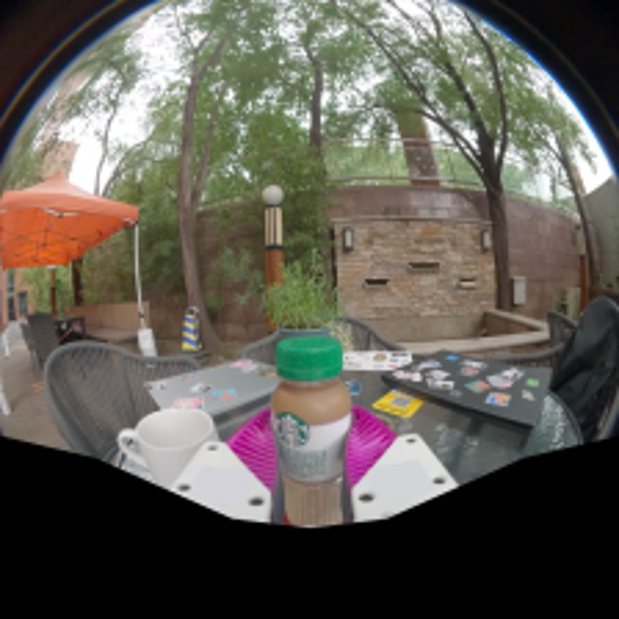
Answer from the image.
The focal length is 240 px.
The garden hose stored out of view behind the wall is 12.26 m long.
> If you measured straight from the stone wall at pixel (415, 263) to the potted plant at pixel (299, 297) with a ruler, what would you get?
291 centimeters
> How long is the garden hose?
12.26 m
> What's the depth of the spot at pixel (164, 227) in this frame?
313 centimeters
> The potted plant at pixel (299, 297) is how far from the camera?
60 centimeters
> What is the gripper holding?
It appears to be holding a bottle of brown drink with a Starbucks label.
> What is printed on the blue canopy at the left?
The canopy at the left is orange, not blue, and no print can be made out on it.
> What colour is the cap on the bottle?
Green
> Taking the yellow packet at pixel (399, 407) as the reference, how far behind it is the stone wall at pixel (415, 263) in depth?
269 centimeters
